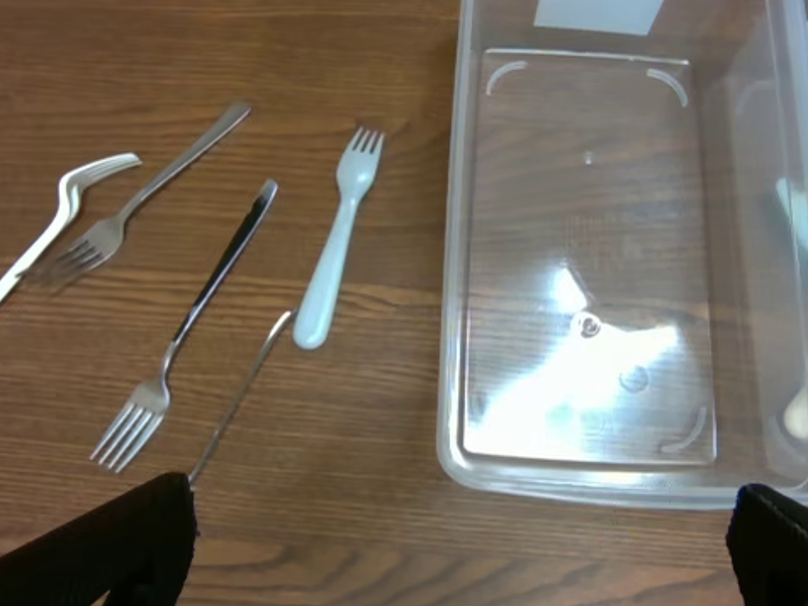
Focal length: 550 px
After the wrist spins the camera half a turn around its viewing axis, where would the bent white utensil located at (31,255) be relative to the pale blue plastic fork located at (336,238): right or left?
right
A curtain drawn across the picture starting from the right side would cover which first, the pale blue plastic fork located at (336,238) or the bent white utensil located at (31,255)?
the pale blue plastic fork
